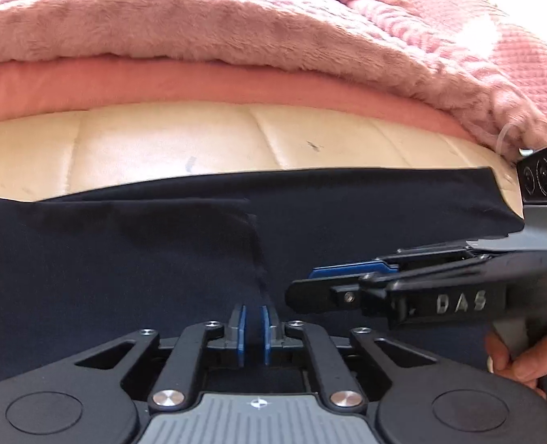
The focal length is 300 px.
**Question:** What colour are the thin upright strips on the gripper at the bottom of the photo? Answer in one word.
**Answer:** Blue

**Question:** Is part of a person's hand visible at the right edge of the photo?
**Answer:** Yes, some fingers can be seen at the right edge.

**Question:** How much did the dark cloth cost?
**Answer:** I can't tell the price of the dark cloth from the photo.

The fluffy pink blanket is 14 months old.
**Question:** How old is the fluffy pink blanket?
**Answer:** The fluffy pink blanket is 14 months old.

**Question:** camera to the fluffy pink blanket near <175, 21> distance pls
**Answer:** Roughly 0.309 metres.

